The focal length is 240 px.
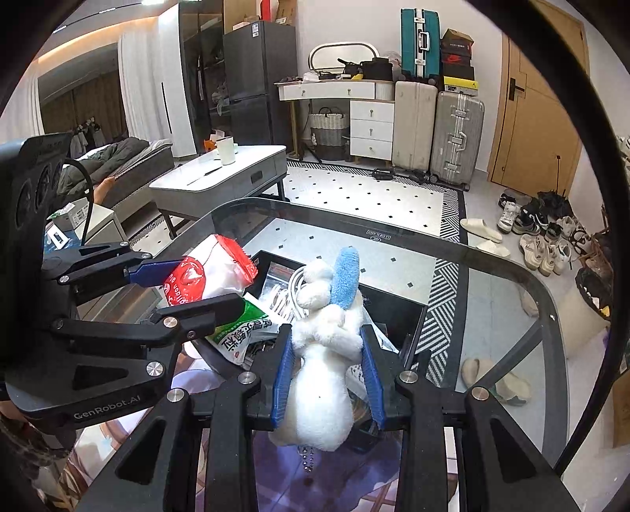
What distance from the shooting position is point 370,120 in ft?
4.992

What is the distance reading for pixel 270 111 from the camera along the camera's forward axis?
1710mm

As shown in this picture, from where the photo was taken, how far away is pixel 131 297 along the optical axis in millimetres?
313

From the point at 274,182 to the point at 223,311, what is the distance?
113.9 cm

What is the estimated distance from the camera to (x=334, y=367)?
9.9 centimetres

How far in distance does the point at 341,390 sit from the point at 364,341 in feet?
0.077

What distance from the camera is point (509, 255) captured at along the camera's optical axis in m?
0.972

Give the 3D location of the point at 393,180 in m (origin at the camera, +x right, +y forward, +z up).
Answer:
(0.481, 1.601, 0.663)

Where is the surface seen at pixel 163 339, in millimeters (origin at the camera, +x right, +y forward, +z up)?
(-68, 81, -28)

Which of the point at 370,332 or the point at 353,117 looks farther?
the point at 353,117

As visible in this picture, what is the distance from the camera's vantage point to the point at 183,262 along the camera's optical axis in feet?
0.439

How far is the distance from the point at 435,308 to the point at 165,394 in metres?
0.857

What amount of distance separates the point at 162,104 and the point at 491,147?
3812mm

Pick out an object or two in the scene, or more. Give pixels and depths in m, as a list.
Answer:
- white plush toy [319, 394]: 0.090 m
- packet [208, 276]: 0.126 m
- blue ear [346, 280]: 0.115 m

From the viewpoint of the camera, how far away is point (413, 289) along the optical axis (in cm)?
85.7

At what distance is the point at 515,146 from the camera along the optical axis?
1.397 m

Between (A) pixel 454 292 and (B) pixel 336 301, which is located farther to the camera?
(A) pixel 454 292

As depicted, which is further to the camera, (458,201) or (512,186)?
(512,186)
